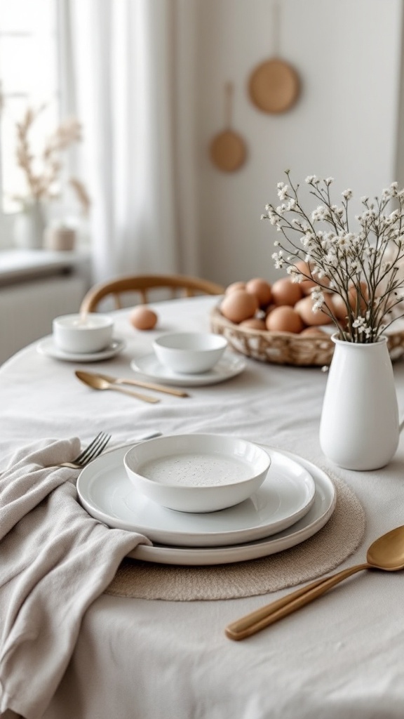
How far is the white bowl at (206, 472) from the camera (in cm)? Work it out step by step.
Edges: (124, 465), (270, 465)
Real size: about 17.2 cm
Apparent size = 270 - 124 = 146 px
Focal length: about 780 px
Distance from the camera = focal length * real size / apparent size = 780 * 17.2 / 146 = 91.9 cm
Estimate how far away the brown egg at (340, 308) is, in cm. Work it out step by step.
Edges: (336, 294), (343, 320)
Real size: about 5.3 cm
Apparent size = sqrt((343 - 336)^2 + (320 - 294)^2) = 27 px
Distance from the camera = focal length * real size / apparent size = 780 * 5.3 / 27 = 153.1 cm
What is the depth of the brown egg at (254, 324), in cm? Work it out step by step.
Edges: (239, 324), (265, 325)
Real size: about 5.4 cm
Apparent size = sqrt((265 - 239)^2 + (325 - 324)^2) = 26 px
Distance from the camera = focal length * real size / apparent size = 780 * 5.4 / 26 = 162.0 cm
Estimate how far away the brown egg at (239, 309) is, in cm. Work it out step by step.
Edges: (220, 307), (258, 307)
Real size: about 7.9 cm
Apparent size = 258 - 220 = 38 px
Distance from the camera = focal length * real size / apparent size = 780 * 7.9 / 38 = 162.2 cm
